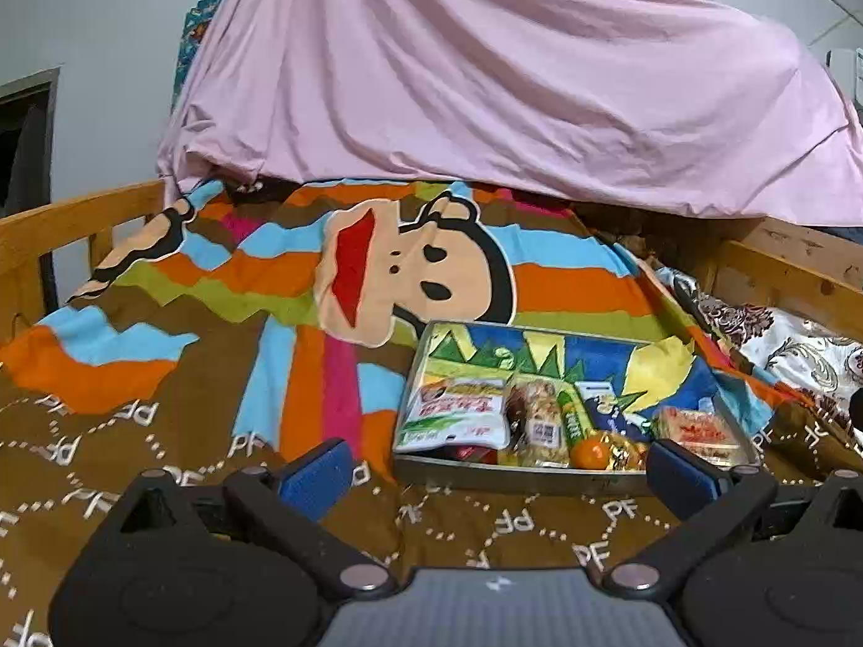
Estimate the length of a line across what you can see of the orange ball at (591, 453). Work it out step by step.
Real size ≈ 3.5 cm
Edges: (570, 453), (609, 453)
Size in the image = 609 − 570 = 39 px
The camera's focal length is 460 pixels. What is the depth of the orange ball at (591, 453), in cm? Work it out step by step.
Distance = focal length × real size ÷ size in the image = 460 × 3.5 ÷ 39 = 41.3 cm
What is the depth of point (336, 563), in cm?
6.2
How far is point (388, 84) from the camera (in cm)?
80.8
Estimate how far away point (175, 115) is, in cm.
68.4
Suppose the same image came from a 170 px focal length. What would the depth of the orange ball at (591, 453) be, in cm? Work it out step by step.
Distance = focal length × real size ÷ size in the image = 170 × 3.5 ÷ 39 = 15.3 cm
